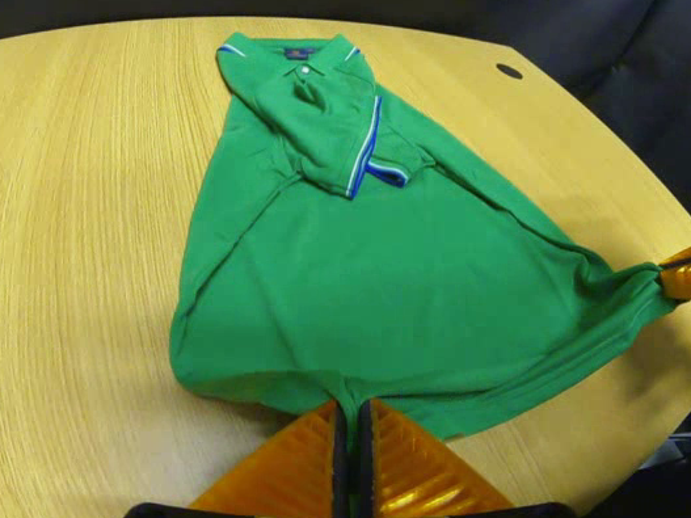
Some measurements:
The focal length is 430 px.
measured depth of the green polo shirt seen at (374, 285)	10 in.
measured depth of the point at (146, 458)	7 in.
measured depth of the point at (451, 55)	23 in.
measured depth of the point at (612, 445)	9 in.
